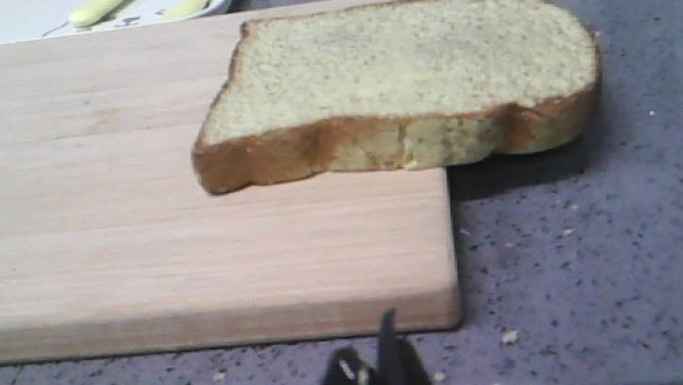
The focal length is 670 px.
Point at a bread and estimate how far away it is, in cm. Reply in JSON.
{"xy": [400, 77], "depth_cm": 24.3}
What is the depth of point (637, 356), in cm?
16.8
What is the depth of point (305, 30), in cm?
29.7
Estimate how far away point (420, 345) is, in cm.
18.2
